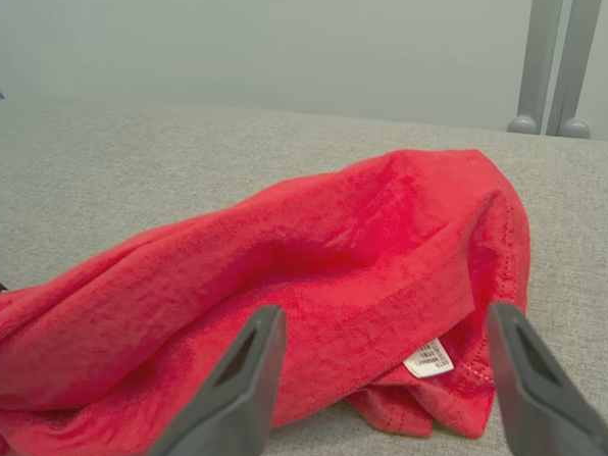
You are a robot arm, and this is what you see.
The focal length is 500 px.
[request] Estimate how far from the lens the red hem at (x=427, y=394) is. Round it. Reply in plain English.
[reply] 18 cm.
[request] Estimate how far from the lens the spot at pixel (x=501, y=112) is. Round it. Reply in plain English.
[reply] 70 cm.
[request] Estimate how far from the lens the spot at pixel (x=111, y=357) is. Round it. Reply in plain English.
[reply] 19 cm.
